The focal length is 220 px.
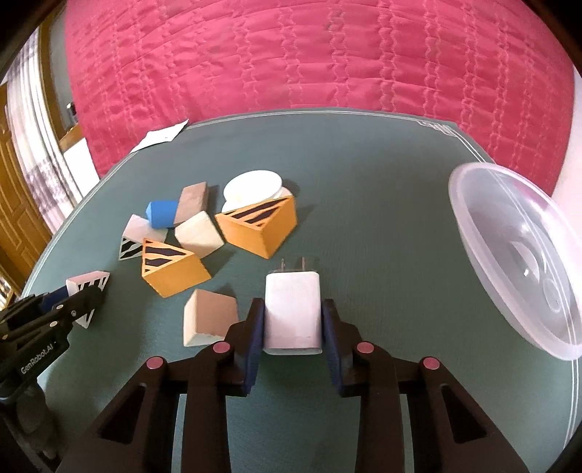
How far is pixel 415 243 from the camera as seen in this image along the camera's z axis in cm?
15.5

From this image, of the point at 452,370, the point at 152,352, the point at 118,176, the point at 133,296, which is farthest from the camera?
the point at 118,176

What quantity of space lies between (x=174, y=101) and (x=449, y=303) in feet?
2.14

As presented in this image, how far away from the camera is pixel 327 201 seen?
197 millimetres

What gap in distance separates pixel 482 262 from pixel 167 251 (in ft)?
0.67

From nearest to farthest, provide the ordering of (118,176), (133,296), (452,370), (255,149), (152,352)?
1. (452,370)
2. (152,352)
3. (133,296)
4. (255,149)
5. (118,176)

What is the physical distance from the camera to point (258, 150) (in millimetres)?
288

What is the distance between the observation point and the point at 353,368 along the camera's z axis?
68mm

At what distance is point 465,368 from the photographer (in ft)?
0.29

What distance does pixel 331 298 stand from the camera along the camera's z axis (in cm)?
13.5

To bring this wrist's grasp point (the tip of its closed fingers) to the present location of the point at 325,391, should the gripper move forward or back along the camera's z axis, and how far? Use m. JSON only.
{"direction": "back", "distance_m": 0.031}

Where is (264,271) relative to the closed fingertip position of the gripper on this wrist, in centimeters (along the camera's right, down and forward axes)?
(-2.0, -1.9, 2.4)

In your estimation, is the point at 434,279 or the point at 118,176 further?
the point at 118,176

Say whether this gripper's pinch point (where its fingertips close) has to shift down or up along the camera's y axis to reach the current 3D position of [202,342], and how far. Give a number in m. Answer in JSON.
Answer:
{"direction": "down", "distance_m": 0.020}

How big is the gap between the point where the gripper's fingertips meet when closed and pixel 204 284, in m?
0.07

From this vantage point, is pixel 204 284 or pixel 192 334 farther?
pixel 204 284

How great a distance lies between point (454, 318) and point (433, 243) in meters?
0.06

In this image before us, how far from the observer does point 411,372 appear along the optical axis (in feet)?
0.21

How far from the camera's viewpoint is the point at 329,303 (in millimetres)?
109

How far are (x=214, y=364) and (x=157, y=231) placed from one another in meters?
0.17

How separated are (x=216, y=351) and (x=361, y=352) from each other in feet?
0.17

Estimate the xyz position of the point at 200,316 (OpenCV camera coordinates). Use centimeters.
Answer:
(-5.2, 4.0, 11.5)

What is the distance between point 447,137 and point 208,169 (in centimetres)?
40.4

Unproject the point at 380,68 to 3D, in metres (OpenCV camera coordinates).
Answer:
(0.179, -0.360, 0.322)

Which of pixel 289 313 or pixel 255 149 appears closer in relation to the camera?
pixel 289 313

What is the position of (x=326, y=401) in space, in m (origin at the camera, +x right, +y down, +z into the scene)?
(0.018, 0.080, 0.094)

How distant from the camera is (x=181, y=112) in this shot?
45.1 cm
